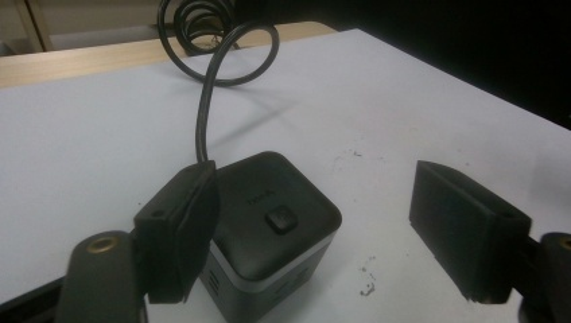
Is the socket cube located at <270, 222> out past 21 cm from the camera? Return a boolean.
false
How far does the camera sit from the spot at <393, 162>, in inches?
10.9 in
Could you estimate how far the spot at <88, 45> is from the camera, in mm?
1265 mm
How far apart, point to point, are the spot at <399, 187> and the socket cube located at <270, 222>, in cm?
16.3 cm
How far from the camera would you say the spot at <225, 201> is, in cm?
13.2 cm
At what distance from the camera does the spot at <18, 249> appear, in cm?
15.3 cm
